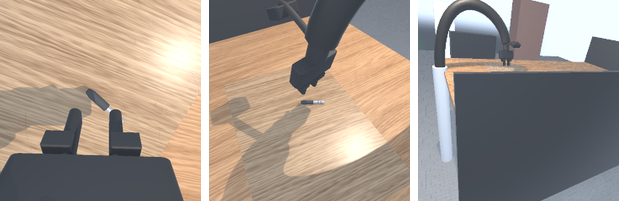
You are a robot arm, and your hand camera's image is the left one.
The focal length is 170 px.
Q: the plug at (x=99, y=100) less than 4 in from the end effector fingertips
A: yes
